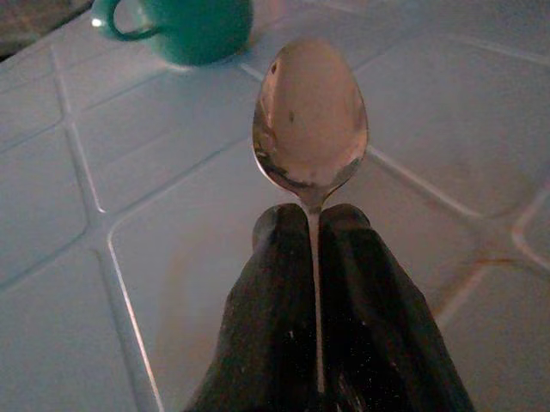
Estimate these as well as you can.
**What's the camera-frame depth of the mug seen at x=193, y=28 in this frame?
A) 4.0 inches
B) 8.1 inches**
B

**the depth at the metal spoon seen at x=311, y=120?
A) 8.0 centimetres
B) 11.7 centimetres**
B

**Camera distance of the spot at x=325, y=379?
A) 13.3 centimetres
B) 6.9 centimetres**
B

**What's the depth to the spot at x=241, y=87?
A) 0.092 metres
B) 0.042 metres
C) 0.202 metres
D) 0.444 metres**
C

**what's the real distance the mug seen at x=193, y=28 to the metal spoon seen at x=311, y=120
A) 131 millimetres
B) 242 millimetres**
A

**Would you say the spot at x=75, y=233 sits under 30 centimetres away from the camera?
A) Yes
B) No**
A

